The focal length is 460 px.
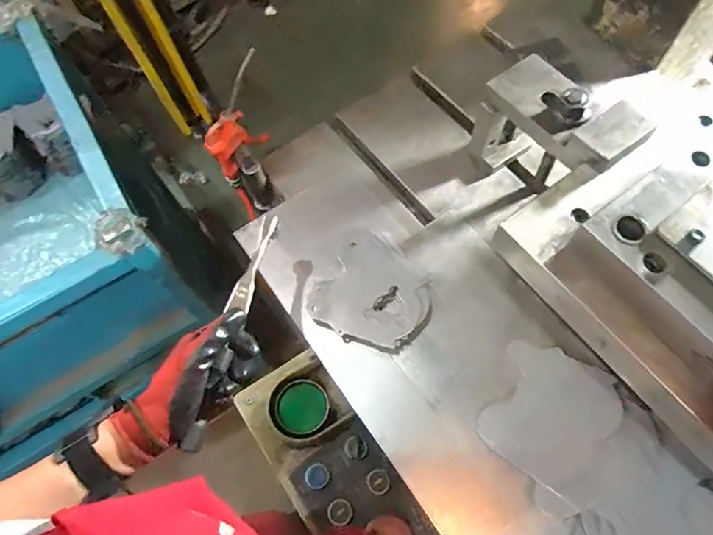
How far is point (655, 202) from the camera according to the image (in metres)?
0.42

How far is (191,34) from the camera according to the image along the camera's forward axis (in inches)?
82.21

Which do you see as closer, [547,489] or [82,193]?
[547,489]

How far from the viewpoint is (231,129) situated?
0.65 metres

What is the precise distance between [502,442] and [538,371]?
0.317 ft

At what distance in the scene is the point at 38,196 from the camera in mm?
1059

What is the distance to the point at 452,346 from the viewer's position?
58.7cm

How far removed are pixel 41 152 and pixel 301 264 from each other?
2.541ft

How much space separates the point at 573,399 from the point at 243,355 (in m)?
0.38

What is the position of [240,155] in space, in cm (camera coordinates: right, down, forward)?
(-17.4, -16.8, 69.4)

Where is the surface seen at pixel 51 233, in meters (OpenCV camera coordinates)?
(-0.685, -0.076, 1.045)

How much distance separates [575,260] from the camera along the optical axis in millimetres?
451

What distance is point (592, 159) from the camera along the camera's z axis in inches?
19.13

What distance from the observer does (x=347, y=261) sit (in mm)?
632

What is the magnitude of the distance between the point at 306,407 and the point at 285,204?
0.921 ft

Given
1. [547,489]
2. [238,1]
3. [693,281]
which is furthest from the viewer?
[238,1]

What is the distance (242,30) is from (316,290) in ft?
6.77

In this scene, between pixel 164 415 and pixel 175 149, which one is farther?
pixel 175 149

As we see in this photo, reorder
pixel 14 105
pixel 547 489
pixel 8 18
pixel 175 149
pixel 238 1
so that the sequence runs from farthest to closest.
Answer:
pixel 238 1 → pixel 175 149 → pixel 14 105 → pixel 8 18 → pixel 547 489

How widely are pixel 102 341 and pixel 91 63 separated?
148.5 centimetres

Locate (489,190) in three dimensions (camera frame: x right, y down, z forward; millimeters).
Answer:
(196, -114, 678)

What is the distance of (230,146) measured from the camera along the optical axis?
0.67 m

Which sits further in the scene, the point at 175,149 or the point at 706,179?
the point at 175,149
